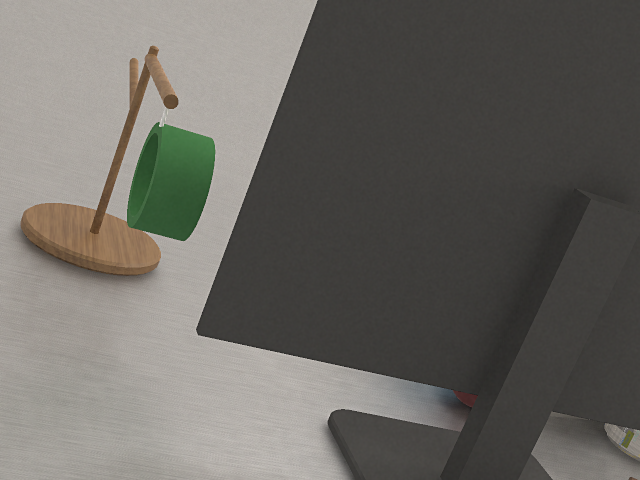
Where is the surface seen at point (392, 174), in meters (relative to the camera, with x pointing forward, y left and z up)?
(0.755, -0.053, 0.048)

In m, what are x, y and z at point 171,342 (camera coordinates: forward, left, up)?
(0.950, 0.136, -0.094)

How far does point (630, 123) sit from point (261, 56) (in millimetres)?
2115

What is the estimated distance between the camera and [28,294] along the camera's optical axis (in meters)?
0.93

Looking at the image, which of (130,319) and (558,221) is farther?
(130,319)

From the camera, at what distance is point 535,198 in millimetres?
797

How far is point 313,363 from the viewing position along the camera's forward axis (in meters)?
1.02

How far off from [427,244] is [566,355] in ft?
0.50

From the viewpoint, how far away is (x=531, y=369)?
827mm

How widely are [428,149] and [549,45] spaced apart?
0.377 feet

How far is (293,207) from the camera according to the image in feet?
2.44

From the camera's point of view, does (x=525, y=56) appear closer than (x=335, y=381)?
Yes

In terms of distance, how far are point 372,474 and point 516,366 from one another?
14.5 centimetres

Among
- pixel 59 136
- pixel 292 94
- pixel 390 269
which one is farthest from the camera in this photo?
pixel 59 136

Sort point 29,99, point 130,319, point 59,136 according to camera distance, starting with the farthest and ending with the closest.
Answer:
point 29,99
point 59,136
point 130,319

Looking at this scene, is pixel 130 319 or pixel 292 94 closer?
pixel 292 94

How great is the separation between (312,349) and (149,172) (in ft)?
0.83

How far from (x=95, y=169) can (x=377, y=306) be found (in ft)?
2.17

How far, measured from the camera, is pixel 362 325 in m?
0.80

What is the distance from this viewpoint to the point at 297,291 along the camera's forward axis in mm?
771

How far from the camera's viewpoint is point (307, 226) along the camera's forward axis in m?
0.75

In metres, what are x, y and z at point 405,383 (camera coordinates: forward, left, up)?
(1.065, -0.088, -0.148)

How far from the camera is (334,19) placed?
698 millimetres
